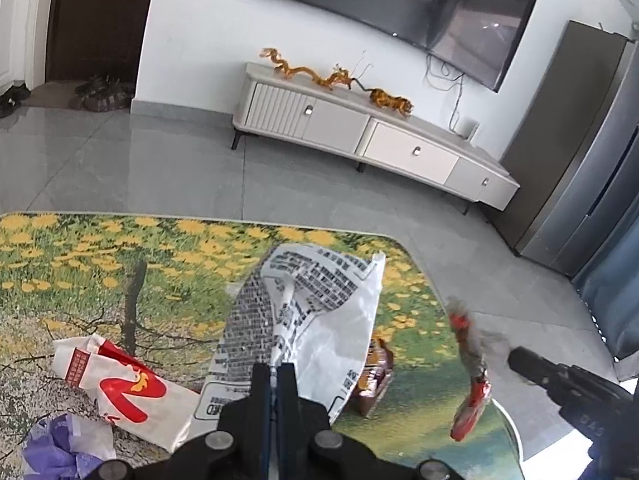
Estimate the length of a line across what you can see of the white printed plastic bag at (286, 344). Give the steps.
True span ≈ 6.1 cm
Edge pixels: (225, 325), (362, 369)
Span in pixels = √((362 − 225)² + (369 − 325)²) = 144 px
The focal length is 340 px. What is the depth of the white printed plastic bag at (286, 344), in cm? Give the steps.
Depth = focal length × true span / span in pixels = 340 × 6.1 / 144 = 14.4 cm
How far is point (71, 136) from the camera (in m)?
1.365
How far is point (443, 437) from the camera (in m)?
0.285
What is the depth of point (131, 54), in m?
1.851
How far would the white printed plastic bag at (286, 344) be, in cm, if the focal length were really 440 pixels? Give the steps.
Depth = focal length × true span / span in pixels = 440 × 6.1 / 144 = 18.6 cm
